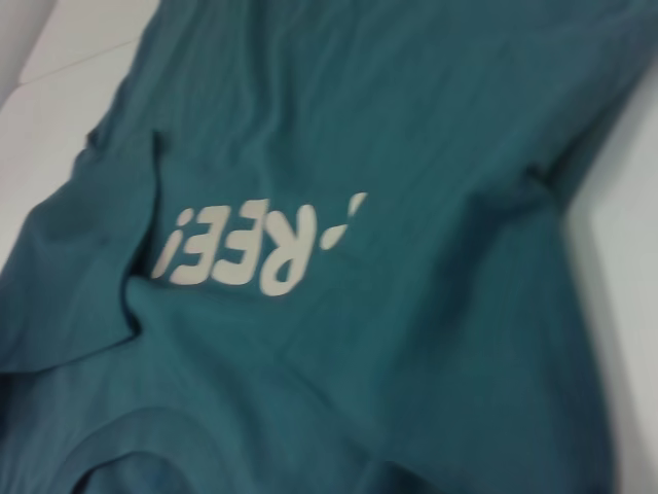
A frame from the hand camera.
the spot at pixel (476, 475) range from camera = 8.4 inches
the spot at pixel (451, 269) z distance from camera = 9.8 inches
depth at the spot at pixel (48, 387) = 16.5 inches
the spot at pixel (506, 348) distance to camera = 8.9 inches
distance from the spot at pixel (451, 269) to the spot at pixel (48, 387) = 12.0 inches
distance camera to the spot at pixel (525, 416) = 8.4 inches
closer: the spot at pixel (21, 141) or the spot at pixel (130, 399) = the spot at pixel (130, 399)
